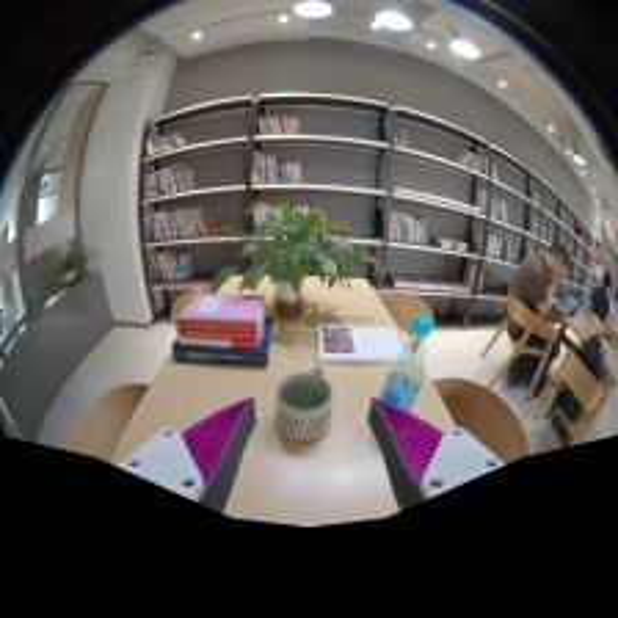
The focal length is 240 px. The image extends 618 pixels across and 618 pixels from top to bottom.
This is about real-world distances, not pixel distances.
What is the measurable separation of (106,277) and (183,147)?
1507 mm

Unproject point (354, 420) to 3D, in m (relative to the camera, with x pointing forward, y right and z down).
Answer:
(0.429, 0.087, 0.219)

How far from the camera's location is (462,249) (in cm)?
191.3

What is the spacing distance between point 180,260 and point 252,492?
2.186 metres

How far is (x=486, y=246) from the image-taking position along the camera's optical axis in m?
1.964

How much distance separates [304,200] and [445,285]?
1562mm

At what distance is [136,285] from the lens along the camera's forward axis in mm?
1860

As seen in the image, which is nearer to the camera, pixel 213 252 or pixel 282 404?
pixel 282 404

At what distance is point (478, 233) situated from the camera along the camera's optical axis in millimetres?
1975

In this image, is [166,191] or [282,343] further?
[166,191]

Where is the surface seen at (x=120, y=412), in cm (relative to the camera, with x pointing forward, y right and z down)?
(42.9, -49.7, 27.3)

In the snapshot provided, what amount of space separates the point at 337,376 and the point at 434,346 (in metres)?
1.801

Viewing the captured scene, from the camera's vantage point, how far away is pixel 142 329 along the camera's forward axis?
201.7 cm

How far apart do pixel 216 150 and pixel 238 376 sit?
2.083 metres

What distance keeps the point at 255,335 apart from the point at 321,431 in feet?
0.888

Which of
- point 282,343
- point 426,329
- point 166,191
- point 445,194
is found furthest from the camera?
point 445,194

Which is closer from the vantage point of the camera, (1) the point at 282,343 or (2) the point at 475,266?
(1) the point at 282,343

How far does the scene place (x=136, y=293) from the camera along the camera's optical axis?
1.899m

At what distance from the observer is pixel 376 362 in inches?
23.14

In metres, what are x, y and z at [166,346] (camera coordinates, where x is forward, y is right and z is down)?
(1.825, -1.249, 0.331)

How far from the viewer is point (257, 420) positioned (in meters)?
0.419

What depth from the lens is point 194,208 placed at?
1.851 metres

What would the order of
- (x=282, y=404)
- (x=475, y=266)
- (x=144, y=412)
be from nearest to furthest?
1. (x=282, y=404)
2. (x=144, y=412)
3. (x=475, y=266)
